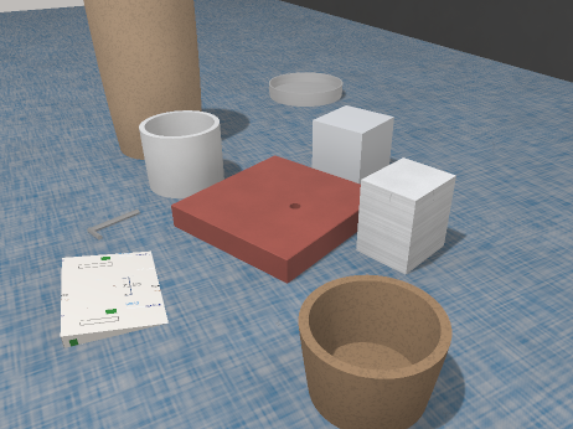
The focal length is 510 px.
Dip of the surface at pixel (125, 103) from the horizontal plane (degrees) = 87
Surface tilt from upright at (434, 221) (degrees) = 0
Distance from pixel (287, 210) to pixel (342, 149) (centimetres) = 8.3
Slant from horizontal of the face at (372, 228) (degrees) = 90
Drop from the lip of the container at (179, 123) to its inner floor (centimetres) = 4.2
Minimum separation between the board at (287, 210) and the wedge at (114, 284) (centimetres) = 2.9
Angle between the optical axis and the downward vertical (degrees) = 60
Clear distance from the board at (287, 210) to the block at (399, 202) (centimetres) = 1.2
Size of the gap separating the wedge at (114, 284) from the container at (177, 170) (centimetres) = 7.0
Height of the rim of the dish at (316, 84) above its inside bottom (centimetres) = 1.1
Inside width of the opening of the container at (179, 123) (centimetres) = 5.1
